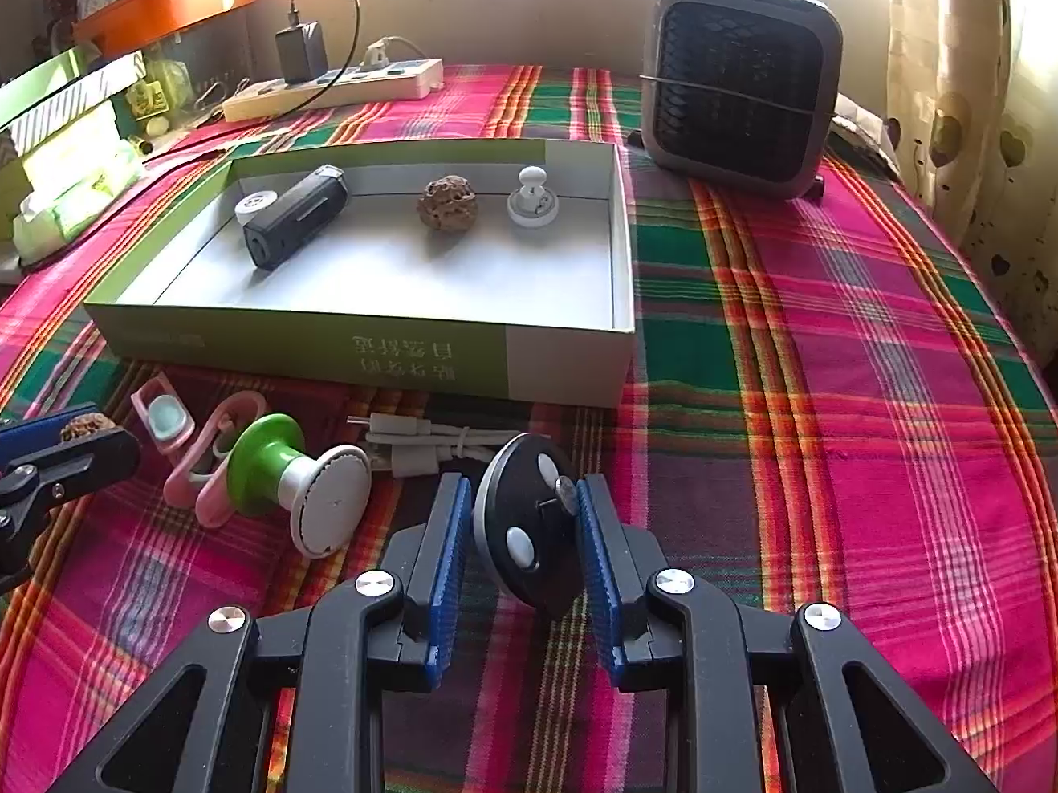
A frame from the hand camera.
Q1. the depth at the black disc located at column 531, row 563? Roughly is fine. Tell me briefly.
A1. Depth: 10 centimeters.

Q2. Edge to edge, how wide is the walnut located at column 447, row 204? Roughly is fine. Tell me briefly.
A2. Looks like 3 centimeters.

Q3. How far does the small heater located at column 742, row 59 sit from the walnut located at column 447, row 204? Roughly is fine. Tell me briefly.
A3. Best guess: 18 centimeters.

